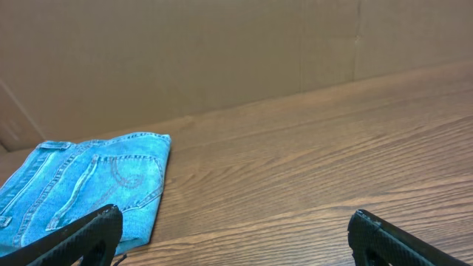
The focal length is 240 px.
Which lateral direction should the end effector move to line up with the light-blue cloth near (75, 177)?

Left.

In this photo, is the gripper on the right or the left side of the pocket near (120, 181)?

Right.

